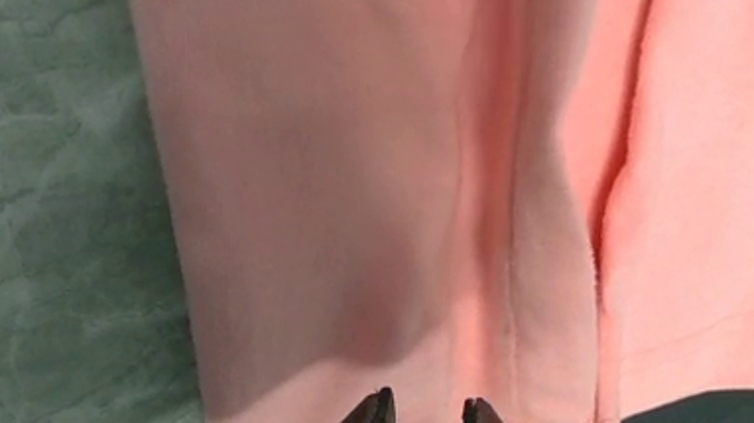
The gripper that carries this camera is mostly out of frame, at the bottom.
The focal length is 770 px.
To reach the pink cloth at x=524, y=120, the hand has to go right.
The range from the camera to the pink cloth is 0.162 m.
